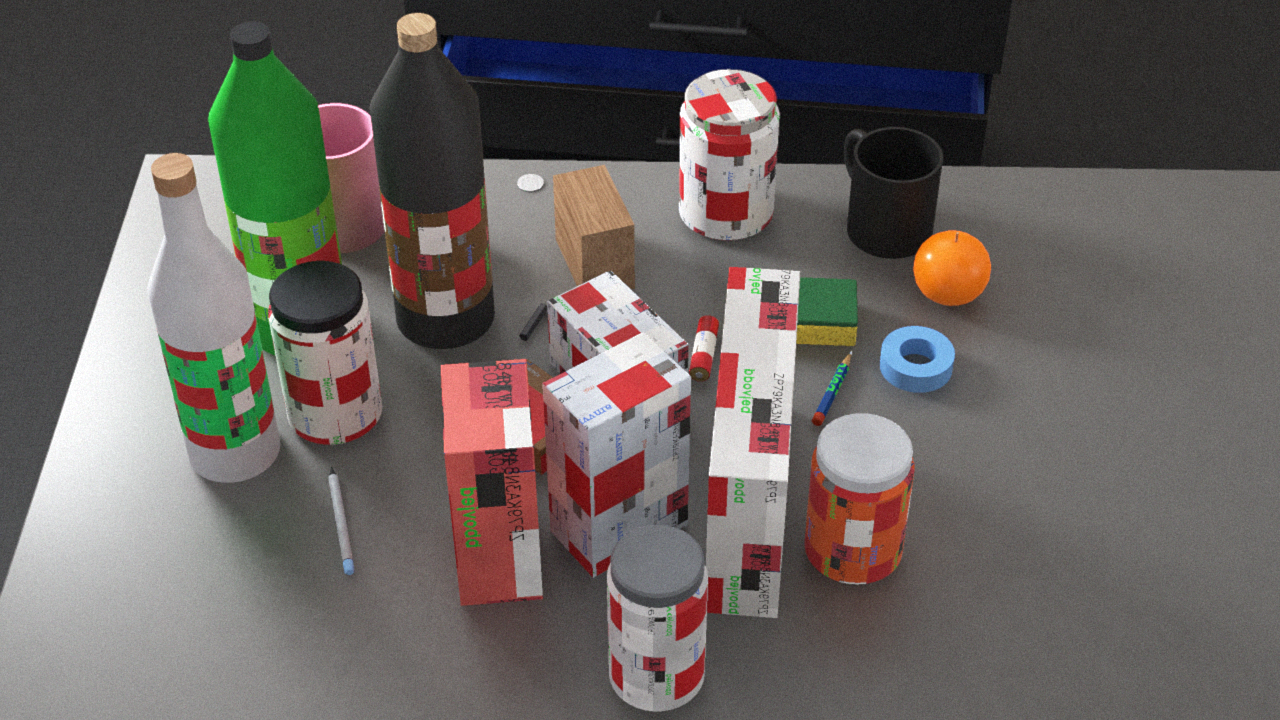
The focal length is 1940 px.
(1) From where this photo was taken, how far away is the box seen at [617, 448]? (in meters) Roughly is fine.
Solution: 1.4
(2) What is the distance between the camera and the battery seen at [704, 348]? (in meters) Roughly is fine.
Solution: 1.7
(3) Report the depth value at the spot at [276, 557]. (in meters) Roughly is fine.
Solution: 1.5
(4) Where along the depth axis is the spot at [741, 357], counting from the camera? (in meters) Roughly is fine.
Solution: 1.5
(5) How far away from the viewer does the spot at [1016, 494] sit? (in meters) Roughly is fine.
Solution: 1.6
